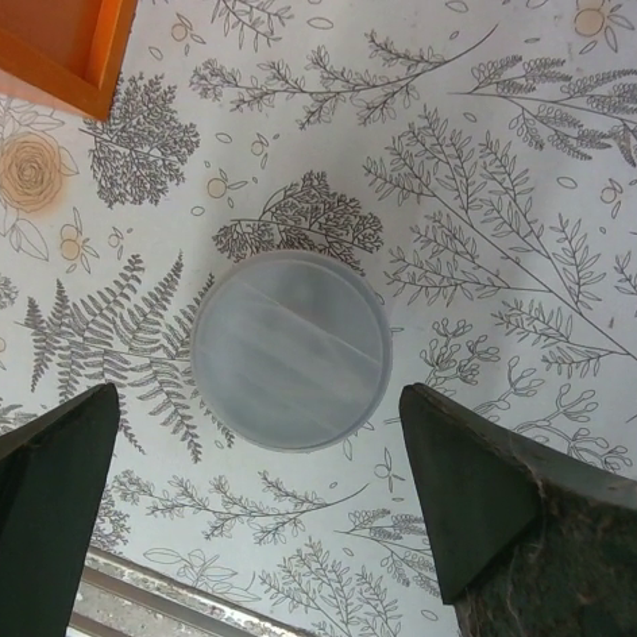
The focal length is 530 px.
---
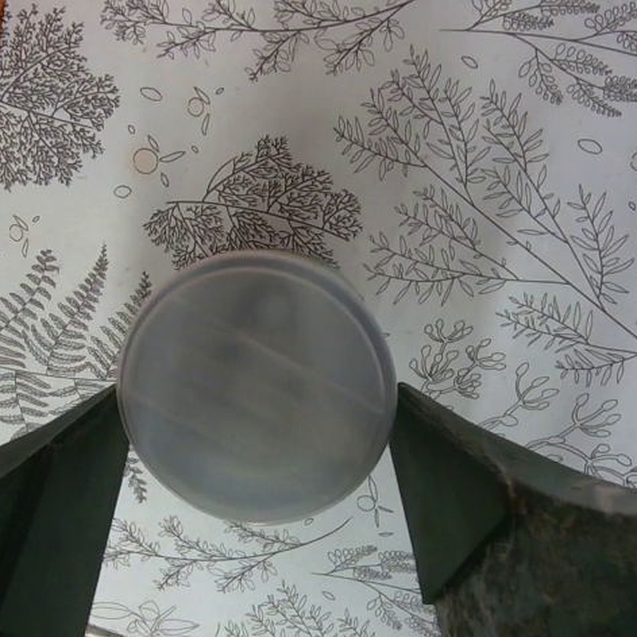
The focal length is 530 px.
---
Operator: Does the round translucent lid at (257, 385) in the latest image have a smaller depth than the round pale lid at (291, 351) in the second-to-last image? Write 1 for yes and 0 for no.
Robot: 1
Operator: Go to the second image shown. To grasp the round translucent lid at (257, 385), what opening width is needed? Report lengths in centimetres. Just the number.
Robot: 6.8
